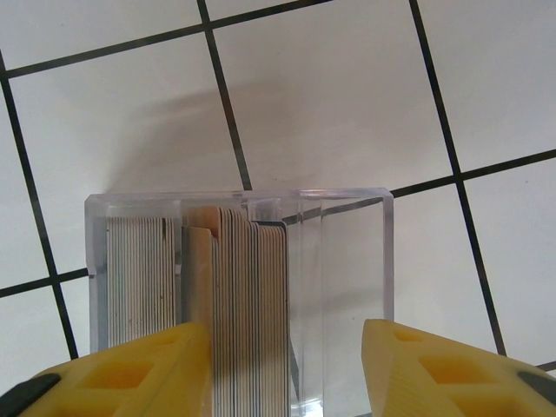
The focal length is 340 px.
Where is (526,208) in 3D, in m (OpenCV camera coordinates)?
(0.122, -0.002, 0.166)

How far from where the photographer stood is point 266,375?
0.10 m

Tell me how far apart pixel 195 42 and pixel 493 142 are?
5.97 inches

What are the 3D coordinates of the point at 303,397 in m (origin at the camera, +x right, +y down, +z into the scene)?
(0.012, 0.089, 0.163)

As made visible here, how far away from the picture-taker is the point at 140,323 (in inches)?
3.93

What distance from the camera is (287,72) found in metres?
0.16

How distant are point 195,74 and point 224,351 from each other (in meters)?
0.13

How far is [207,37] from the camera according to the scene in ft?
0.54

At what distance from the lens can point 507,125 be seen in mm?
166

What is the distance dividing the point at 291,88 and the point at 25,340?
0.571ft

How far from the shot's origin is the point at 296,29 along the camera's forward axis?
164 mm

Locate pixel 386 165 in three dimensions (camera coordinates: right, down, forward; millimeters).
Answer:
(52, -22, 165)

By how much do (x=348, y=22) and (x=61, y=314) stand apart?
0.20 m

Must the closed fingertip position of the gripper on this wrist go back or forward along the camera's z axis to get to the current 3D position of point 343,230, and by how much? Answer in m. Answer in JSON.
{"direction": "forward", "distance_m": 0.071}

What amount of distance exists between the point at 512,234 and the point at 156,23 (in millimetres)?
200

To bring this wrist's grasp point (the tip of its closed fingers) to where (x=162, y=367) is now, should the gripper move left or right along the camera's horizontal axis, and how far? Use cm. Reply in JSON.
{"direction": "left", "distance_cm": 2.4}

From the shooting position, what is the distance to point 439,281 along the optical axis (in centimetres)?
16.5

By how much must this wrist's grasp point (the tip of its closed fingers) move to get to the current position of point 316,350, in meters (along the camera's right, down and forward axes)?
(0.017, 0.032, 0.070)

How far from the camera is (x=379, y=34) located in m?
0.17

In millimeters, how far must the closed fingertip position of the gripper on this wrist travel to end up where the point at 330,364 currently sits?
84

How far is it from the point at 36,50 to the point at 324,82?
13.8 cm

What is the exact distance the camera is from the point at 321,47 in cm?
16.4
